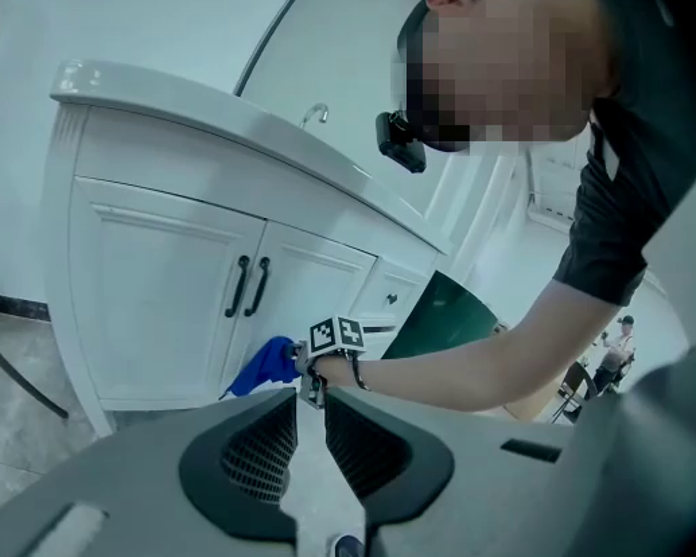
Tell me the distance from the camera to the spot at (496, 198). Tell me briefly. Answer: 236.7 cm or so.
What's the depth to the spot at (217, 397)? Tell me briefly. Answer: Depth: 39.7 cm.
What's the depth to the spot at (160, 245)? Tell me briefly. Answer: 21.5 cm, roughly.
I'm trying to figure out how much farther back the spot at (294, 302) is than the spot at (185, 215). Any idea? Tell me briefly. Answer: The gap is 19.5 cm.
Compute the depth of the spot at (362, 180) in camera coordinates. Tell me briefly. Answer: The camera is 36.0 cm from the spot at (362, 180).
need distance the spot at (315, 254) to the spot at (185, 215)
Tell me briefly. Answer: About 24.0 cm apart.
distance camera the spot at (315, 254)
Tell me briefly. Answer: Depth: 39.7 cm.
